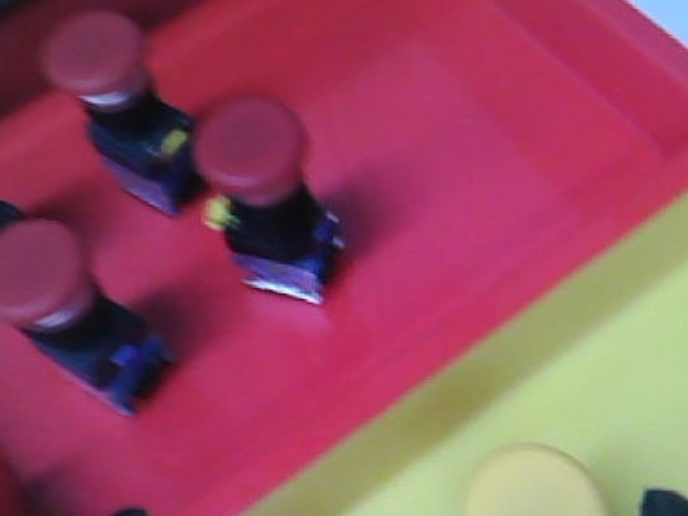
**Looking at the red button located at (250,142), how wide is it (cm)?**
3.9 cm

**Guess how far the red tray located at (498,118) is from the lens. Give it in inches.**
15.7 in

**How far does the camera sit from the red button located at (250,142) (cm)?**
30.9 cm

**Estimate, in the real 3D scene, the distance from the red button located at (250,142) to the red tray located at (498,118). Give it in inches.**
5.3 in

